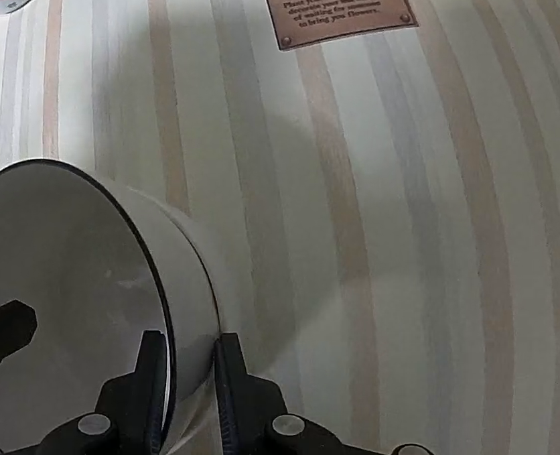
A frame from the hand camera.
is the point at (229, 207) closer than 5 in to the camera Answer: No.
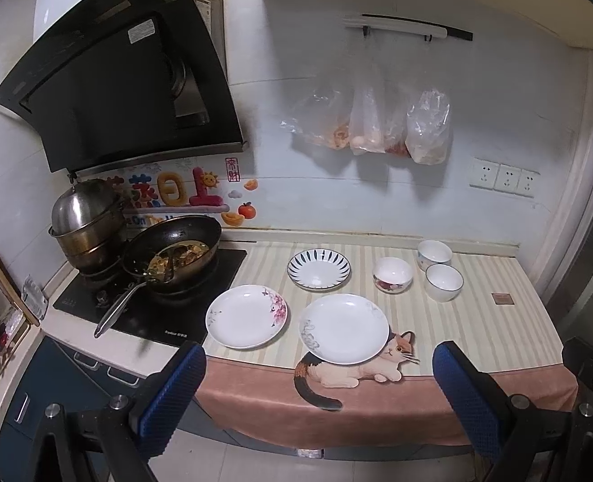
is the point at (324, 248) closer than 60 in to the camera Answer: Yes.
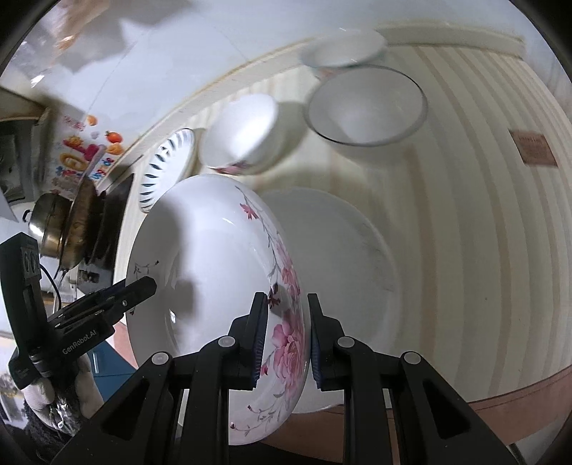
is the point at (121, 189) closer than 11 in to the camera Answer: No.
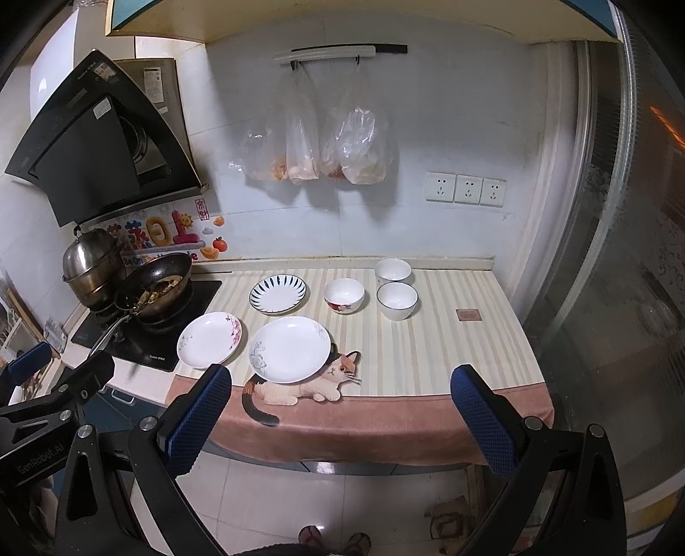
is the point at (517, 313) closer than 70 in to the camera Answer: Yes.
